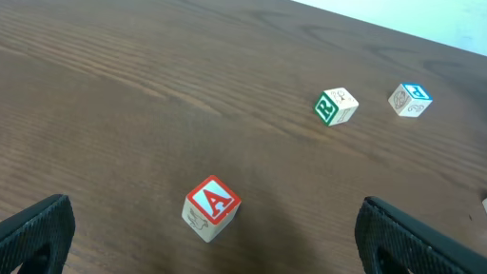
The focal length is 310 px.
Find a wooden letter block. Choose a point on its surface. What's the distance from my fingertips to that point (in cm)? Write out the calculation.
Where the fingertips would meet: pixel (209, 212), depth ≈ 9.5 cm
Wooden letter block: pixel (410, 99), depth ≈ 36.4 cm
Ahead = object depth - fingertip depth = 36.4 - 9.5 = 26.9 cm
Right of the fingertips ≈ 23.5 cm
Down from the fingertips ≈ -3.9 cm
Straight-line distance = sqrt(ahead^2 + right^2 + down^2) = sqrt(26.9^2 + 23.5^2 + (-3.9)^2) = 35.9 cm
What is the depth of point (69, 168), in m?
0.249
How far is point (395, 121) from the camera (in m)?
0.373
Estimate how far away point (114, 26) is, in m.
0.407
